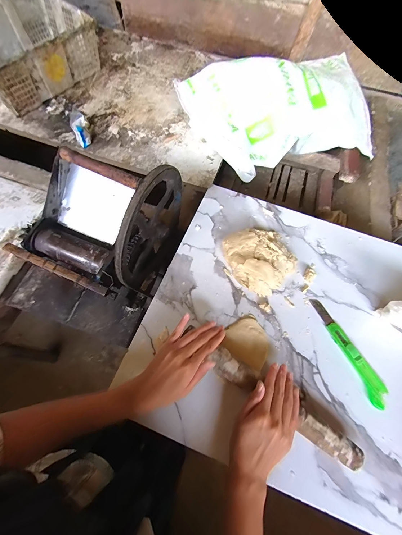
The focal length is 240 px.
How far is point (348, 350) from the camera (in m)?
0.41
